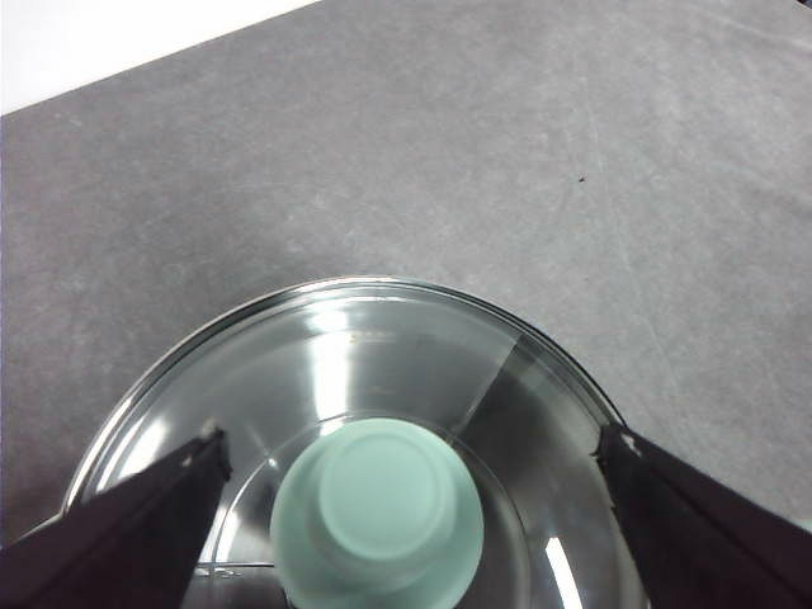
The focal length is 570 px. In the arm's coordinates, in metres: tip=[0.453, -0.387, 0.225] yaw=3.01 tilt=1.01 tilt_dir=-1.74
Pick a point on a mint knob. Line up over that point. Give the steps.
Mint knob: pixel (377, 506)
Where the gripper would land: (419, 445)
Offset right in the picture ~ -0.008 m
Offset up in the picture ~ -0.013 m
Picture right, in the arm's axes = (cos(yaw), sin(yaw)) = (cos(3.01), sin(3.01)) = (-0.991, 0.131)
Picture up, in the arm's axes = (-sin(yaw), cos(yaw)) = (-0.131, -0.991)
Move = offset right * picture right + offset up * picture up = -0.008 * (-0.991, 0.131) + (-0.013) * (-0.131, -0.991) = (0.010, 0.012) m
Goal = tip + move = (0.453, -0.387) + (0.010, 0.012) = (0.463, -0.375) m
Distance to move = sqrt(0.010**2 + 0.012**2) = 0.016 m
Lined up before the move (within 0.02 m)? 0.016 < 0.02, so yes
